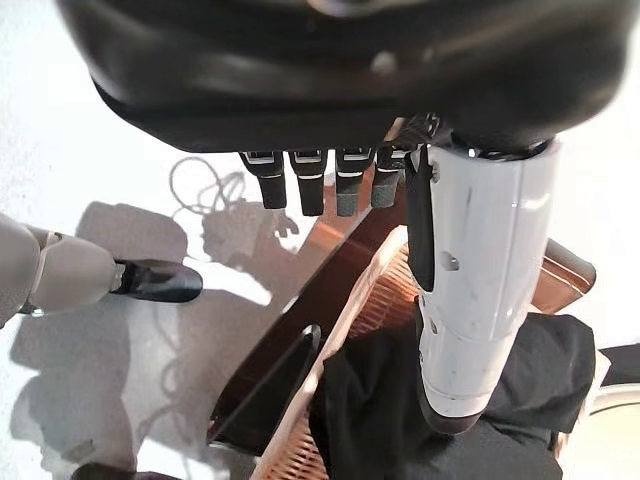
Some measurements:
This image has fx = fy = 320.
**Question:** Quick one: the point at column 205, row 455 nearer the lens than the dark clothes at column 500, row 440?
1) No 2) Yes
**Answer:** 1

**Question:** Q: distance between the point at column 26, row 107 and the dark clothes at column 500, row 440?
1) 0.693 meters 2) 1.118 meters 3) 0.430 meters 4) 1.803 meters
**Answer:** 1

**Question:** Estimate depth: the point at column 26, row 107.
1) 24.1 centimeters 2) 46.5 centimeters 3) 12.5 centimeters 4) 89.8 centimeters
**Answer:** 2

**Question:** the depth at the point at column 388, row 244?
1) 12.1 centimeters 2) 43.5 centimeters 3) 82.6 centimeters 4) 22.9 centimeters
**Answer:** 4

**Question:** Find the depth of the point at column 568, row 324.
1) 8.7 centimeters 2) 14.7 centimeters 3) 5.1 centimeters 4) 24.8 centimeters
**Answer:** 4

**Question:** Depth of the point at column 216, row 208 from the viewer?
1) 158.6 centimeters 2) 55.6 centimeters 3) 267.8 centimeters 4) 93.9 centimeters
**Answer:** 2

